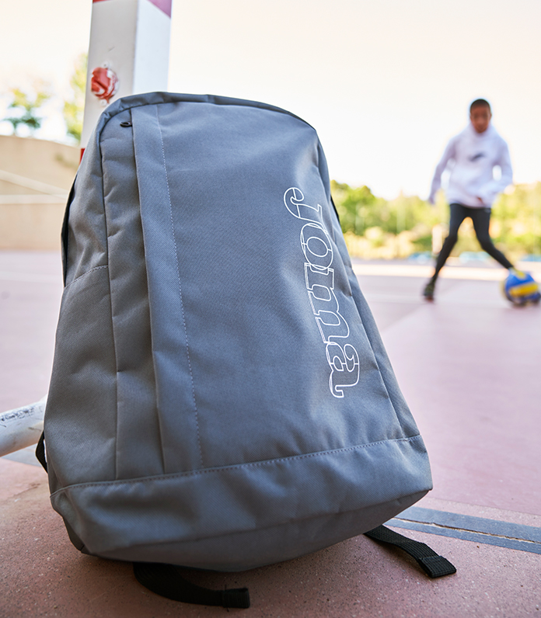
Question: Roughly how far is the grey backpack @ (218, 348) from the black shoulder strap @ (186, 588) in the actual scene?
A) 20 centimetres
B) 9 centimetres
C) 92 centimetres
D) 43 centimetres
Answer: A)

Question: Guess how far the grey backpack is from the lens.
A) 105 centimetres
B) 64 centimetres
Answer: B)

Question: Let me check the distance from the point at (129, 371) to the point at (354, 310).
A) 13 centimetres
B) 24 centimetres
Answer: B)

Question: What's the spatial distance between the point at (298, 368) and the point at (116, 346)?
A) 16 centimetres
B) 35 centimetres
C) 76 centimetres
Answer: A)

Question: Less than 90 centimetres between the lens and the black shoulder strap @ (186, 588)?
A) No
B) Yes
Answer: B)

